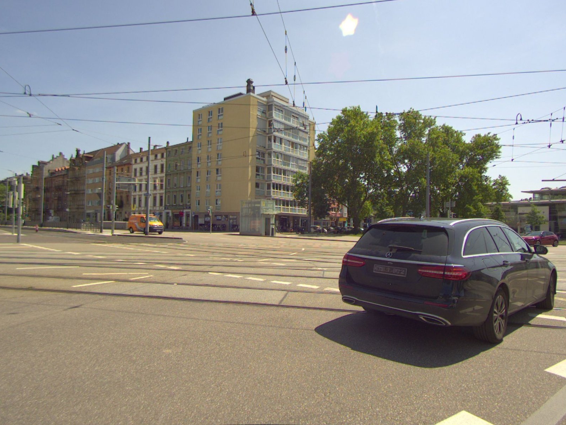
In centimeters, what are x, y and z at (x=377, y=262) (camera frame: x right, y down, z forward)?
(106, 54, 396)

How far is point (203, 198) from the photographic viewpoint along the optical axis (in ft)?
215

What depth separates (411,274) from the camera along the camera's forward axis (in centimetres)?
365

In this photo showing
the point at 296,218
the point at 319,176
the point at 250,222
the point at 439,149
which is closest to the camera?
the point at 250,222

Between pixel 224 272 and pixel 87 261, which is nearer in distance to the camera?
pixel 224 272

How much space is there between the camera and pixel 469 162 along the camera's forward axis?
2522 inches

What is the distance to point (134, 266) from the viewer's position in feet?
31.0

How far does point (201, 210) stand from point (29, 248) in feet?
172

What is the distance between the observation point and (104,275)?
26.0 ft

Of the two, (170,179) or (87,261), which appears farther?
(170,179)

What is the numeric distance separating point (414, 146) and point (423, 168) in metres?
3.85

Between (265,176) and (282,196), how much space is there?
4.76 m

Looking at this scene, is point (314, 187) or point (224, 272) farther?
point (314, 187)

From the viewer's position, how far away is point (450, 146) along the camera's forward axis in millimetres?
63390

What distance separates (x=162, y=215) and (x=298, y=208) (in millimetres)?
29466

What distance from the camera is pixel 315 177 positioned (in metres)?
59.1

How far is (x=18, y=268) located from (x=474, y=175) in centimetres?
5942

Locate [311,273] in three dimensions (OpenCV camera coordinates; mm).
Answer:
(763, 1574, 9374)

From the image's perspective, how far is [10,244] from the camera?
15.4 meters

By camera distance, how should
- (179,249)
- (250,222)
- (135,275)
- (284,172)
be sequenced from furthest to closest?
(284,172)
(250,222)
(179,249)
(135,275)

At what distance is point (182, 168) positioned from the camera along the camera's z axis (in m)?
69.7

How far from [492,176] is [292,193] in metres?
33.0

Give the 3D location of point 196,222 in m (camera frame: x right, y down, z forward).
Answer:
(-17.43, 2.02, 69.03)
